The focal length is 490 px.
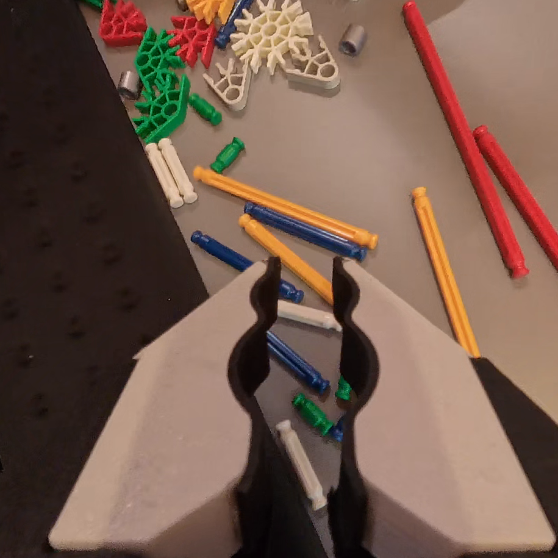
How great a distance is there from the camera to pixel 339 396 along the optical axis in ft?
0.59

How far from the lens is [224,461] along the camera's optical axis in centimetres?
7.2

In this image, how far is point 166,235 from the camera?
0.21m

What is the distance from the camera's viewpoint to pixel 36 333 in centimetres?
19.9

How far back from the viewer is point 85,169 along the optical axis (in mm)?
218

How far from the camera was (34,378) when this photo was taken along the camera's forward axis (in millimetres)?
193

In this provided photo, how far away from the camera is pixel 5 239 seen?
21.6 cm

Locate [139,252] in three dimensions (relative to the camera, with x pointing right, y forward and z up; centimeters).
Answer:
(-5.5, 20.1, 1.0)

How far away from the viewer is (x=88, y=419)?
0.08m

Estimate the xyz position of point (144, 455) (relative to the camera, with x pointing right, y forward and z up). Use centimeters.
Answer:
(-2.0, 7.4, -2.7)

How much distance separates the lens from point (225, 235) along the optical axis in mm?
214
